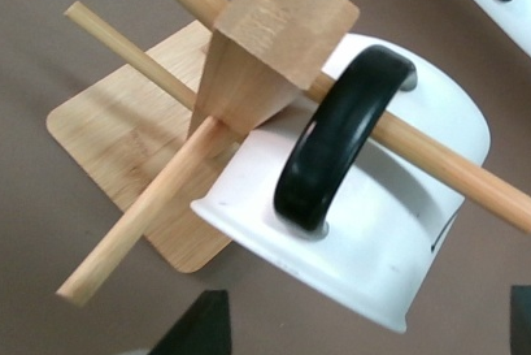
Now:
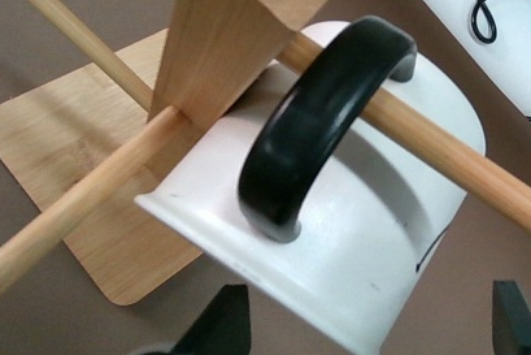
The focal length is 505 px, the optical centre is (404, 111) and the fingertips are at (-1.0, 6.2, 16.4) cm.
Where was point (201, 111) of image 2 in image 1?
[238, 122]
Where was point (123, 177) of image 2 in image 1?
[179, 183]
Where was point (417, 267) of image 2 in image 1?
[432, 248]
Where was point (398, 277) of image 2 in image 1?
[415, 258]
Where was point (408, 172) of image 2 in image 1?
[417, 172]
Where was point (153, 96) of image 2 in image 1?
[195, 108]
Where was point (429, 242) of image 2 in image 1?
[441, 226]
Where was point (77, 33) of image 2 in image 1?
[121, 47]
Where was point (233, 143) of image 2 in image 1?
[267, 156]
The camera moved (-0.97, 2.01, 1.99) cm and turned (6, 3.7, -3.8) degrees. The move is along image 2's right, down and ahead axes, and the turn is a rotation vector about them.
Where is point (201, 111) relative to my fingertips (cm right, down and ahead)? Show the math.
In image 1: (238, 122)
Lens distortion: small
With the camera's turn undone = (238, 122) rotated by (-6, -3.7, 3.8) degrees = (198, 164)
Shift in y = 164 - 111 = 53 px
Pixels from centre = 164 - 111 = 53 px
Depth = (focal length * move down - pixels from centre * move ahead) / shift = (505 * 2.01 - 53 * 1.99) / 53 = (1015.05 - 105.47) / 53 = 909.58 / 53 = 17.2 cm
Right of the camera = (x - centre x) * depth / focal length = (201 - 404) * 17.2 / 505 = -6.9 cm
Down from the camera = (y - centre y) * depth / focal length = (111 - 111) * 17.2 / 505 = 0.0 cm
From the fingertips = (right, down, depth) - fingertips = (-6.9, 0.0, 17.2) - (-1.0, 6.2, 16.4) = (-5.9, -6.2, 0.8) cm
Between the fingers? no
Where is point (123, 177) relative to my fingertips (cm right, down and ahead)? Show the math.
In image 1: (179, 183)
Lens distortion: small
With the camera's turn undone = (179, 183) rotated by (-6, -3.7, 3.8) degrees = (127, 224)
Shift in y = 224 - 177 = 47 px
Pixels from centre = 224 - 111 = 113 px
Depth = (focal length * move down - pixels from centre * move ahead) / shift = (505 * 2.01 - 113 * 1.99) / 47 = (1015.05 - 224.87) / 47 = 790.18 / 47 = 16.8 cm
Right of the camera = (x - centre x) * depth / focal length = (123 - 404) * 16.8 / 505 = -9.3 cm
Down from the camera = (y - centre y) * depth / focal length = (177 - 111) * 16.8 / 505 = 2.2 cm
From the fingertips = (right, down, depth) - fingertips = (-9.3, 2.2, 16.8) - (-1.0, 6.2, 16.4) = (-8.3, -4.0, 0.4) cm
Between the fingers? no
